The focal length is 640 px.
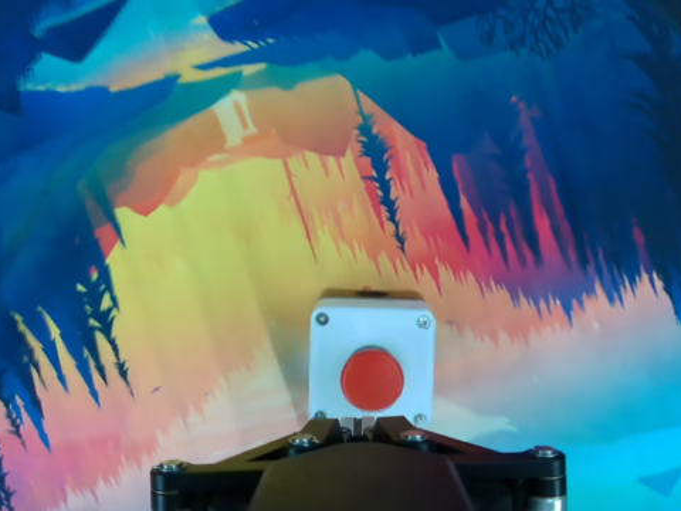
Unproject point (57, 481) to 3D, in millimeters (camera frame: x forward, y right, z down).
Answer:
(453, -197, 158)

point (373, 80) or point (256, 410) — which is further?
point (256, 410)

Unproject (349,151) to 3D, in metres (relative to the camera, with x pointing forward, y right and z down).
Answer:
(0.417, 0.006, -0.068)

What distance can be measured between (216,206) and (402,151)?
127 mm

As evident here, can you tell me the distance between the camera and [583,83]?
0.405 metres

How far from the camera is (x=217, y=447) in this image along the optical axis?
445mm

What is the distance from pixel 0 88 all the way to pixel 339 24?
0.221m

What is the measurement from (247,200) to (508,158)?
6.79 inches

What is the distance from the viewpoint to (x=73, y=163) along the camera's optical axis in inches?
16.70

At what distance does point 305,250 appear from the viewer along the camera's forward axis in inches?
16.78

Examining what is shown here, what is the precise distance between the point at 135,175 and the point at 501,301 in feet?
0.836

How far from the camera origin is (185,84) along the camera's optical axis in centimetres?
41.5

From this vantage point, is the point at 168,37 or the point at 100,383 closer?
the point at 168,37

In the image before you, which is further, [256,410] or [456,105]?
[256,410]

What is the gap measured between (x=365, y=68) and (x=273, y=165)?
85 mm

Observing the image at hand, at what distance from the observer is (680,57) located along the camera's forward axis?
0.402 meters

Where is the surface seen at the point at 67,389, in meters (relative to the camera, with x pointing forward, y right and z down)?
(0.445, -0.186, 0.092)

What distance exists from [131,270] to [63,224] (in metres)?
0.052

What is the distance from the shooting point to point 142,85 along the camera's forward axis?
416 mm

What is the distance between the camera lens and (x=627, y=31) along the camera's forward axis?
401 mm

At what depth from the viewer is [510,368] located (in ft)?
1.412
